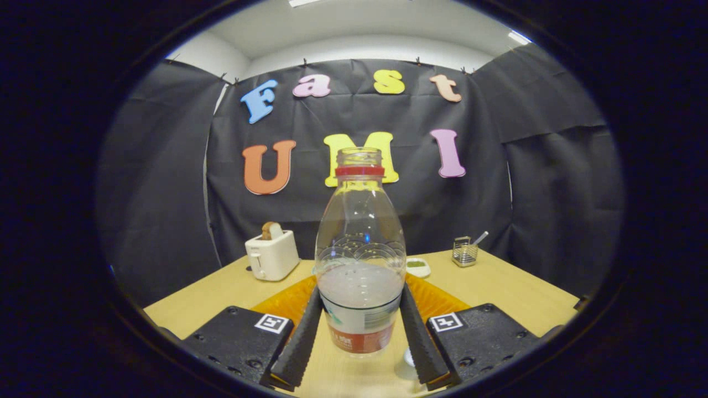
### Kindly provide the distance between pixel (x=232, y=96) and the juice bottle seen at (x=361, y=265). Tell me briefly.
approx 58.0 inches

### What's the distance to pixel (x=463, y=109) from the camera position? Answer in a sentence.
The camera is 31.7 inches from pixel (x=463, y=109).

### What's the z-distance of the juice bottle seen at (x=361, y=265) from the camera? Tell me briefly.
Maybe 3.6 inches.

